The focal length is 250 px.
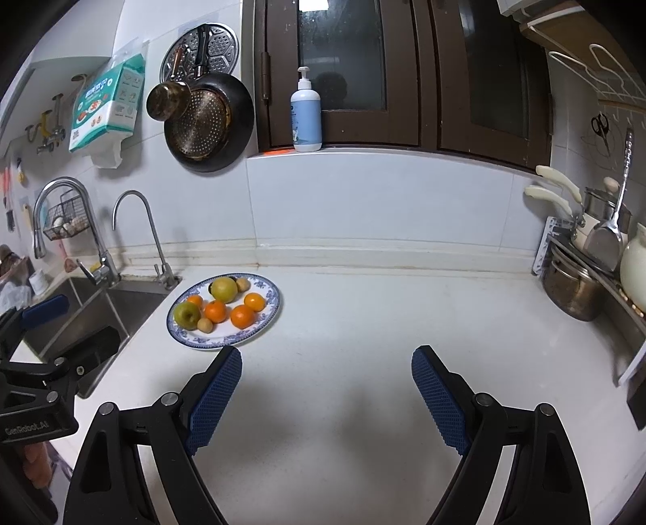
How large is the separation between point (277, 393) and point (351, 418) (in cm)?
9.6

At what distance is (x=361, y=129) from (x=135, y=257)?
0.73 m

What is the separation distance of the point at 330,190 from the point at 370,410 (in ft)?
1.31

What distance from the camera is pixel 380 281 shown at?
49.3cm

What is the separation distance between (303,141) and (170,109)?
0.29m

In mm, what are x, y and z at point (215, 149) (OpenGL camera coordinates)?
(-218, 254, -407)

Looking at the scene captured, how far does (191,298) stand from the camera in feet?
1.35

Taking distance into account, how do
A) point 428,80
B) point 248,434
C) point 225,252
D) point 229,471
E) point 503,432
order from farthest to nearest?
point 225,252 > point 428,80 > point 248,434 > point 229,471 > point 503,432

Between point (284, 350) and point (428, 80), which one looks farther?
point (428, 80)

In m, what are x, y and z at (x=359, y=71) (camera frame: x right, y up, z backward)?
(0.070, 0.445, -0.397)

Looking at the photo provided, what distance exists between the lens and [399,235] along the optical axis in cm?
51.2

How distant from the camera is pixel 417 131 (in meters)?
0.45

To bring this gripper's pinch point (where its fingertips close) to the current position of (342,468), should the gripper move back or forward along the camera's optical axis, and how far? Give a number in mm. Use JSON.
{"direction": "forward", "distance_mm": 69}

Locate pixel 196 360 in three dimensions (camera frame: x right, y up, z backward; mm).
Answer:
(-195, -122, -322)

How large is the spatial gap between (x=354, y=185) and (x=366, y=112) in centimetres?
17.4

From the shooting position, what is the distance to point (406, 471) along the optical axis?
0.615 ft

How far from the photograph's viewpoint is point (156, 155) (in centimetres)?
44.8

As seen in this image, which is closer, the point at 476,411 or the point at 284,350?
the point at 476,411

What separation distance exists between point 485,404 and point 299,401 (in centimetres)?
24.8

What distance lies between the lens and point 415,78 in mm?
380

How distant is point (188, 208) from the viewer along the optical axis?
522mm

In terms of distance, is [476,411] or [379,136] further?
[379,136]

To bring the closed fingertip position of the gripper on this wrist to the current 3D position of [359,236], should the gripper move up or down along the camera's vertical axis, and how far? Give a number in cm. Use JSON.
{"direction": "up", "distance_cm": 12.6}

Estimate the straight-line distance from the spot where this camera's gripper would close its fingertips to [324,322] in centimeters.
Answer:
26.9

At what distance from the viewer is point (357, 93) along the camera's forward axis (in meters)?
0.42

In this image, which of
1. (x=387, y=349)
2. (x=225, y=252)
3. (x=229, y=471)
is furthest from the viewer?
(x=225, y=252)

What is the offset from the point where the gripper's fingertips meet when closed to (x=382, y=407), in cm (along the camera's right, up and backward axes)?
(6.5, -11.6, -13.2)
